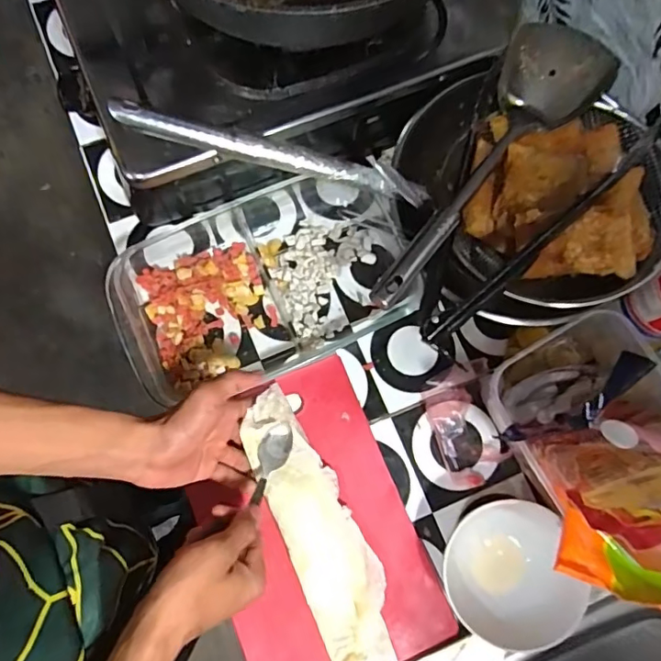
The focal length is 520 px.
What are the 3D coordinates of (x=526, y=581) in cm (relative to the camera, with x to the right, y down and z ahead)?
(16.9, 21.6, 44.8)

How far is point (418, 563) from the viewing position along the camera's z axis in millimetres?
481

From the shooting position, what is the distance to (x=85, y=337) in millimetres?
1316

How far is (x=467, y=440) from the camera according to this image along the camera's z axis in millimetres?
513

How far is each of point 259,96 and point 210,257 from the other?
6.53 inches

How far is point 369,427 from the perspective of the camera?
20.22 inches

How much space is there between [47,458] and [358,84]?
1.306 ft

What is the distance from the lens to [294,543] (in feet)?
1.55

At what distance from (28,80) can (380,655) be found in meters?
1.58

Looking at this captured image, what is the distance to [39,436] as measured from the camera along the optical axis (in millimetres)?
364

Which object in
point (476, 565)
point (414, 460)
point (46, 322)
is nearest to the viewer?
point (476, 565)

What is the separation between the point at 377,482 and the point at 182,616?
0.21 meters

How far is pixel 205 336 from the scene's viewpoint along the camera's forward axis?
52.3cm

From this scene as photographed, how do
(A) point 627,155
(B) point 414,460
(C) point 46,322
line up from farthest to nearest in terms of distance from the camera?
(C) point 46,322, (B) point 414,460, (A) point 627,155

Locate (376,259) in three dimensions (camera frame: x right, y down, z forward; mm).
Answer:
(49, -75, 547)

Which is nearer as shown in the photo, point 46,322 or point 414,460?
point 414,460

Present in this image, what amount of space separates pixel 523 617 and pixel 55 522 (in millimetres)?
379

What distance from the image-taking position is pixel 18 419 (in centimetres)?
35.9

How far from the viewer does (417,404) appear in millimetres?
524

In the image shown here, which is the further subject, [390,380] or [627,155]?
[390,380]

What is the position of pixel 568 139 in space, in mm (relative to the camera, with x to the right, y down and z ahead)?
(219, -176, 478)

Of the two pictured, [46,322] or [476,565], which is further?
[46,322]

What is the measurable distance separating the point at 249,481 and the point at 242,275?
20.4cm
